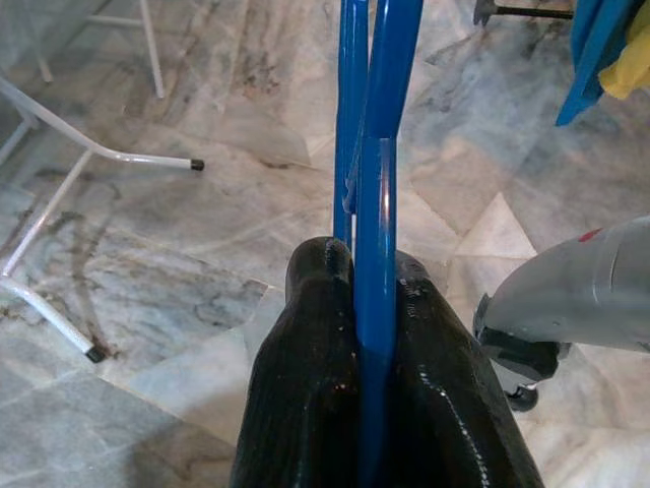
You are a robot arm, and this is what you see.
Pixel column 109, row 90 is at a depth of 46.4 in.
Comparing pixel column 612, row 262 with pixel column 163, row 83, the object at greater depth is pixel column 163, row 83.
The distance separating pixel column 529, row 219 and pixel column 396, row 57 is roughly 36.6 in.
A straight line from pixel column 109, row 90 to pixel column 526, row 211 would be 45.3 in long.
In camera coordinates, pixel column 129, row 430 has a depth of 31.3 in.
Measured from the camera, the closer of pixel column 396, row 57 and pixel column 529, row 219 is pixel column 396, row 57.
